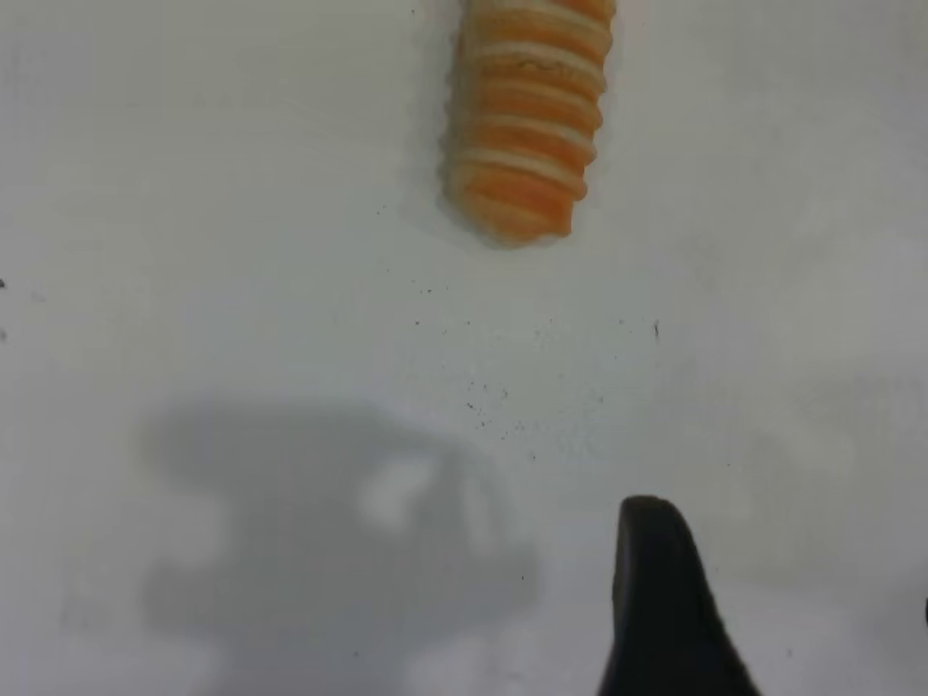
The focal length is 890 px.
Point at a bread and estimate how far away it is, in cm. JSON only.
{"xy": [527, 116], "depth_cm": 35.2}
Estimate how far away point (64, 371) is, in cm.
35.0
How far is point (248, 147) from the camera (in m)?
0.371
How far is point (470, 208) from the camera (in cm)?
36.0
